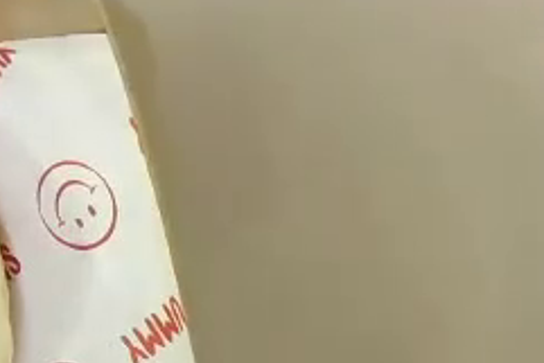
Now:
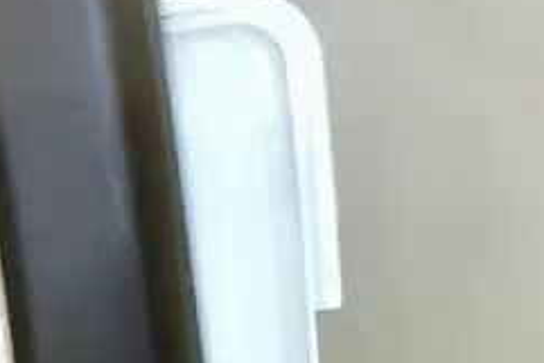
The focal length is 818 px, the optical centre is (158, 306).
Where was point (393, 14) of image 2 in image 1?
out of view
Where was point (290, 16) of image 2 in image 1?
out of view
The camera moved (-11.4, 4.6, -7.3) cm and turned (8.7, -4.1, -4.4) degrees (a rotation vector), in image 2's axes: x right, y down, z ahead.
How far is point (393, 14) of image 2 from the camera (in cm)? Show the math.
Same point in image 1: out of view, so can't triangulate
Estimated depth: about 43.1 cm
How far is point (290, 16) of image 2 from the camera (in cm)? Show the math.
Same point in image 1: out of view, so can't triangulate
Estimated depth: about 41.4 cm
